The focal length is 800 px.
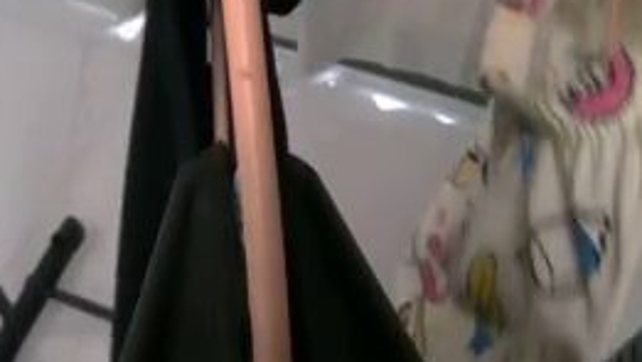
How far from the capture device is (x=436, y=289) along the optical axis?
57.7 cm

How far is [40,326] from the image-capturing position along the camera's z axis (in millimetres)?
1203

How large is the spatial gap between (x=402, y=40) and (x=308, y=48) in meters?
0.164

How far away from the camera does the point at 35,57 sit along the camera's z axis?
4.899 feet

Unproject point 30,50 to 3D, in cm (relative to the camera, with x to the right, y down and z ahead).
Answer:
(-57.0, -25.8, 150.3)

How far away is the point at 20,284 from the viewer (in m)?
1.241

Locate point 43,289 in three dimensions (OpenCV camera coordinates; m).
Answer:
(-0.441, 0.173, 1.216)

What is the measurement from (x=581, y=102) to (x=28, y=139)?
3.970 ft

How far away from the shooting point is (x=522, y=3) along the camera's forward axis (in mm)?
371

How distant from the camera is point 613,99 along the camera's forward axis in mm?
362

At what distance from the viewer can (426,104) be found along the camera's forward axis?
4.868 ft

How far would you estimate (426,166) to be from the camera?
1422mm

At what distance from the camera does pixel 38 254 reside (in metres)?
1.272

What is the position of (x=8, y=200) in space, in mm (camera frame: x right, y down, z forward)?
(-543, 34, 1322)
